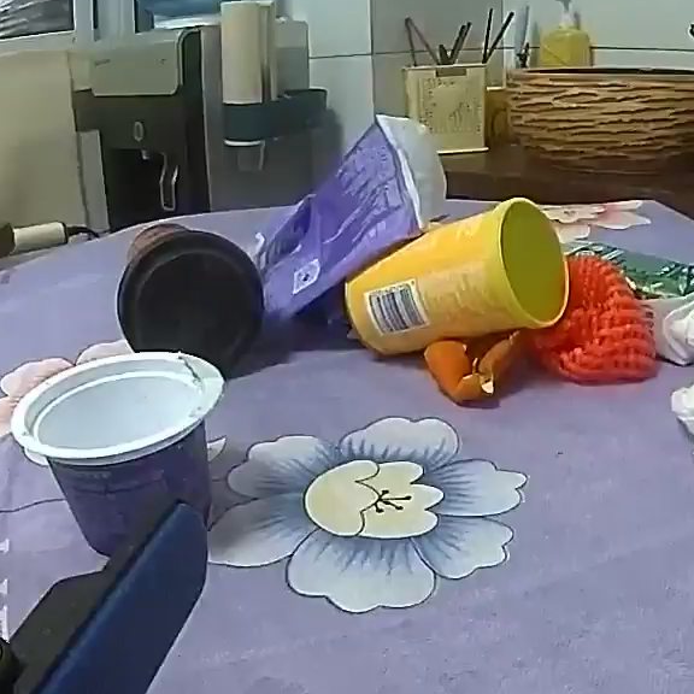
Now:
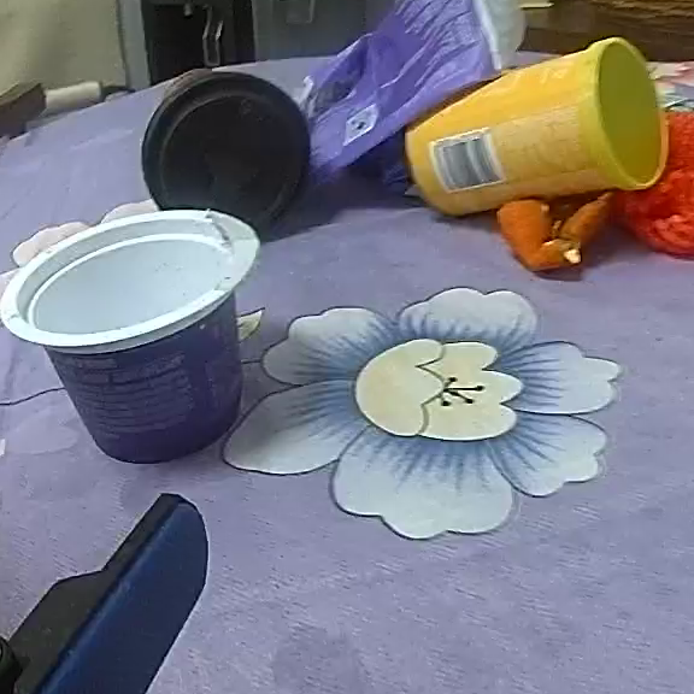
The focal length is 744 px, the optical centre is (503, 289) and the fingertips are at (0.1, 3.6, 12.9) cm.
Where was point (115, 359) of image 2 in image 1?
[108, 471]
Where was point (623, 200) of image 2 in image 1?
[532, 337]
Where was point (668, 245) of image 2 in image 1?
[571, 373]
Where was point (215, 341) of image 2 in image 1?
[189, 461]
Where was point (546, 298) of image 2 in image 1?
[465, 423]
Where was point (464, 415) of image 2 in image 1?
[394, 519]
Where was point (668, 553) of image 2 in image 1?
[557, 619]
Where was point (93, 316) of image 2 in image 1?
[87, 435]
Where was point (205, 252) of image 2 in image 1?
[178, 387]
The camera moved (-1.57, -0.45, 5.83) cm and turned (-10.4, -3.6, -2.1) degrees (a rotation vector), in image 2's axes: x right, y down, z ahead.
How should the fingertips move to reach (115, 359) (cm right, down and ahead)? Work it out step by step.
In image 1: (108, 471)
Lens distortion: too large to triangulate
Depth ≈ 20.2 cm
Right of the camera ≈ -11.7 cm
Down from the camera ≈ 2.1 cm
Offset = (right, down, depth) - fingertips = (-11.7, 2.1, 20.2) - (0.1, 3.6, 12.9) = (-11.8, -1.5, 7.3) cm
Between the fingers? no
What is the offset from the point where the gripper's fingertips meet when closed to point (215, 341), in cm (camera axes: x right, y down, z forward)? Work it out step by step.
In image 1: (189, 461)
Lens distortion: too large to triangulate
Depth ≈ 22.8 cm
Right of the camera ≈ -9.3 cm
Down from the camera ≈ 1.7 cm
Offset = (right, down, depth) - fingertips = (-9.3, 1.7, 22.8) - (0.1, 3.6, 12.9) = (-9.4, -1.9, 9.9) cm
Between the fingers? no
